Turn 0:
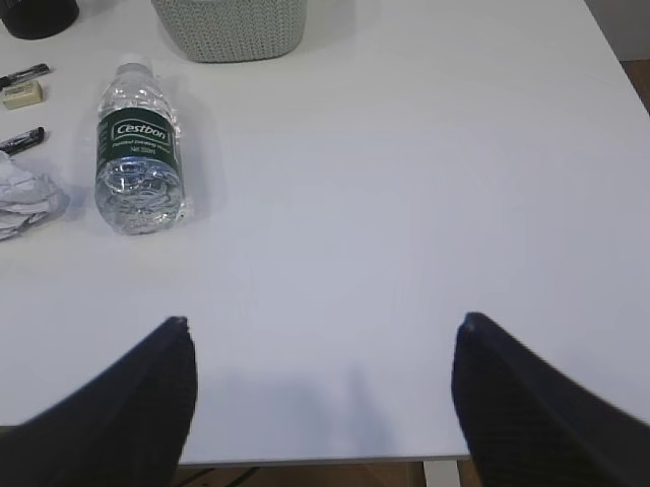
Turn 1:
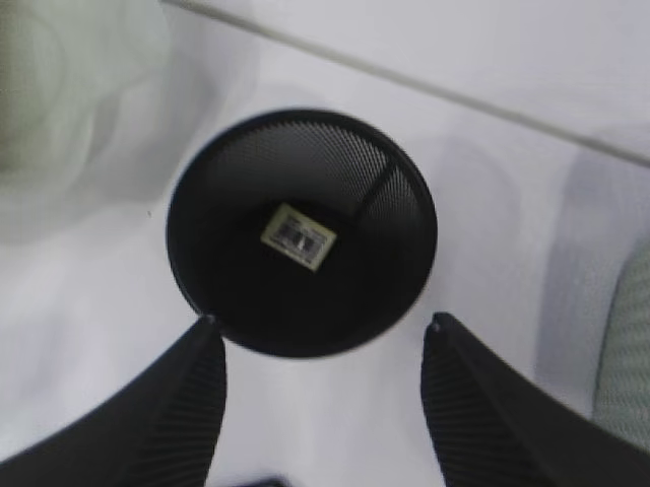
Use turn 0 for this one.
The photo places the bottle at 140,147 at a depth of 0.37 metres.
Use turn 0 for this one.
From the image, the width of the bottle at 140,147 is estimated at 0.07 metres.
